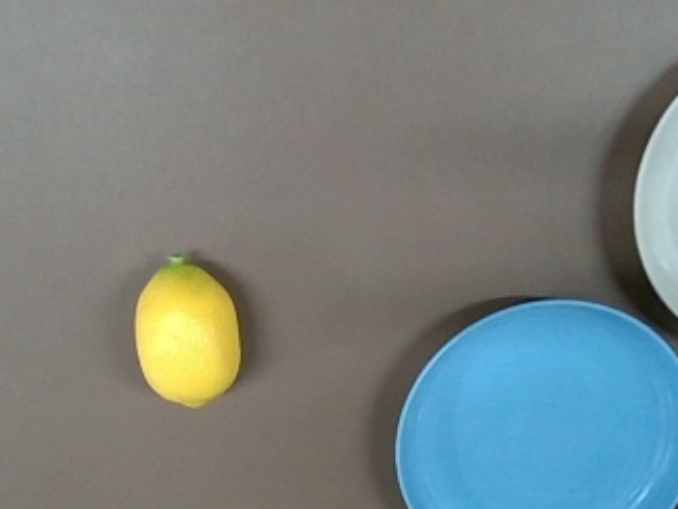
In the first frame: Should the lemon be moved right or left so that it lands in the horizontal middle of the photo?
Right.

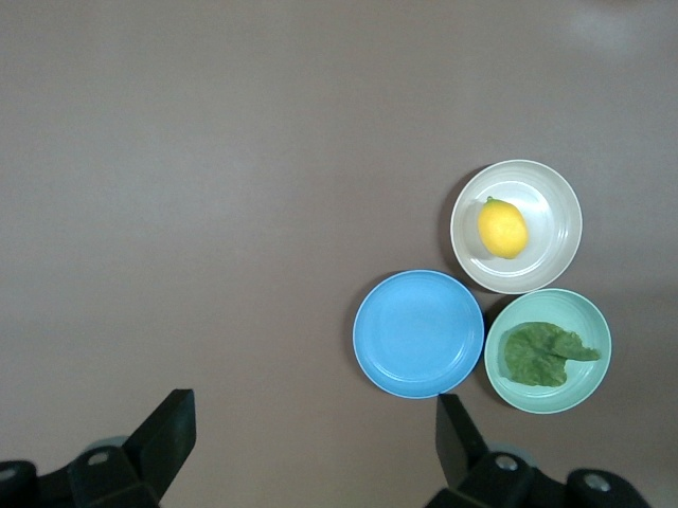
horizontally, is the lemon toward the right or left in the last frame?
Right.

